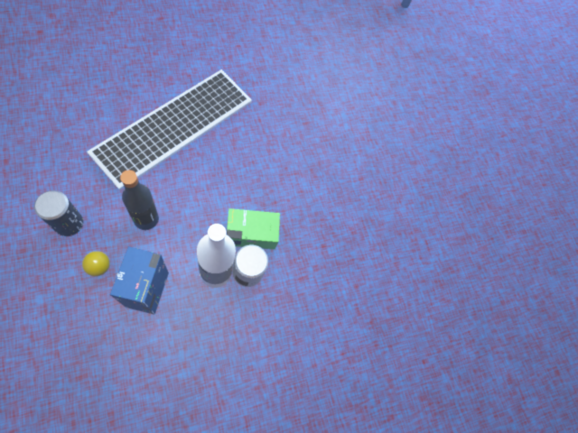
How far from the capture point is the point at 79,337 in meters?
0.903

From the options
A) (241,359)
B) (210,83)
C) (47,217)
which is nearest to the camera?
(47,217)

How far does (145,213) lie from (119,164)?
0.663 feet

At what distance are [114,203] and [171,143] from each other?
0.207m

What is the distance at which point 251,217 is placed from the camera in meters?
0.996

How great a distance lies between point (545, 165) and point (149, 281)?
119.8 cm

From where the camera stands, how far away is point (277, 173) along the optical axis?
112.4 centimetres

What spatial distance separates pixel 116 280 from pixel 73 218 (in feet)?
0.732

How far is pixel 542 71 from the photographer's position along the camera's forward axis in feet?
4.709

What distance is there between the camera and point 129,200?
0.864m

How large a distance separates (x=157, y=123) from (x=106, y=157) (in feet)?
0.517

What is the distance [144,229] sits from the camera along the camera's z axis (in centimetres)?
100.4

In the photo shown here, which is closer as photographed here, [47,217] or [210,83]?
[47,217]

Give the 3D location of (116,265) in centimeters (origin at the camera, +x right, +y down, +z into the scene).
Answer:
(-40.0, 11.4, 96.9)

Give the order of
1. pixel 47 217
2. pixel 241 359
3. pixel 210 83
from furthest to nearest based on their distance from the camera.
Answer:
1. pixel 210 83
2. pixel 241 359
3. pixel 47 217

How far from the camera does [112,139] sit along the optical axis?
106.0 cm

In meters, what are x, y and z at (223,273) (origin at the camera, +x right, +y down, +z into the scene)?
(-0.136, 0.119, 0.872)

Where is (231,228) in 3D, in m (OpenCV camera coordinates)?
(-0.134, 0.029, 0.978)

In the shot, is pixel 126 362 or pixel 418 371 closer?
pixel 126 362

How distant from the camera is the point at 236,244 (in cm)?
101.3

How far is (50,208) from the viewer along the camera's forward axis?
0.868 m

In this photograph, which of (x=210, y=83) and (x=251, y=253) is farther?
(x=210, y=83)

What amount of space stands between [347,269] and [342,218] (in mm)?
137
